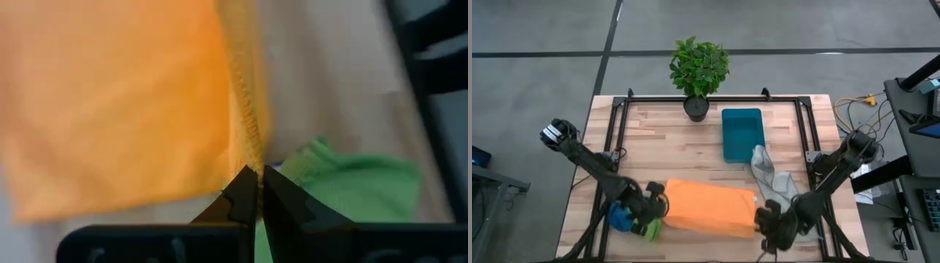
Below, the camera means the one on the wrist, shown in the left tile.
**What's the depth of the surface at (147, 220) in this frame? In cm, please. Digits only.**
18

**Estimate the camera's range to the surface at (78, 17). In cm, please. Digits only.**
18

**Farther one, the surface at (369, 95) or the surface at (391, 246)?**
surface at (369, 95)

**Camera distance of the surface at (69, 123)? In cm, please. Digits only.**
17

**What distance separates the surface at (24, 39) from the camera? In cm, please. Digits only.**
17

